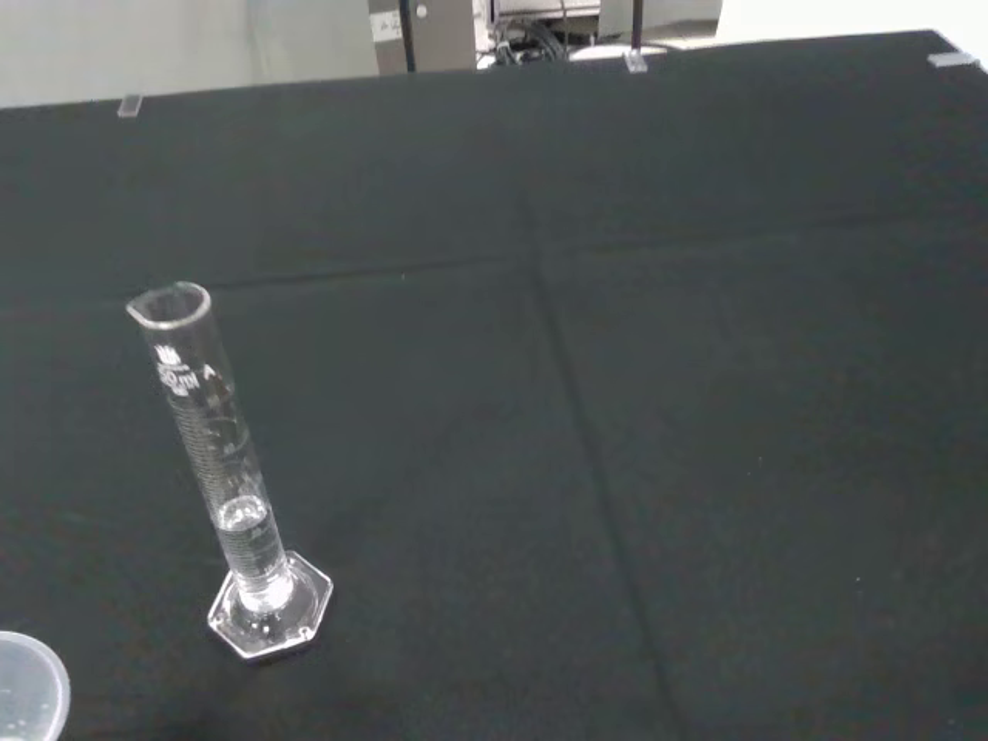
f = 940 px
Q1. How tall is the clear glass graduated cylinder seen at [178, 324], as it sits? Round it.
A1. I'd say 19 cm.

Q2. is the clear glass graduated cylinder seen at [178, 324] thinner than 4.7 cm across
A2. yes

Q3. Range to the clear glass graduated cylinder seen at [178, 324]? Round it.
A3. 35 cm or so.

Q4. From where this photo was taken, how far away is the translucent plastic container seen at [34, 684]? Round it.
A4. I'd say 32 cm.

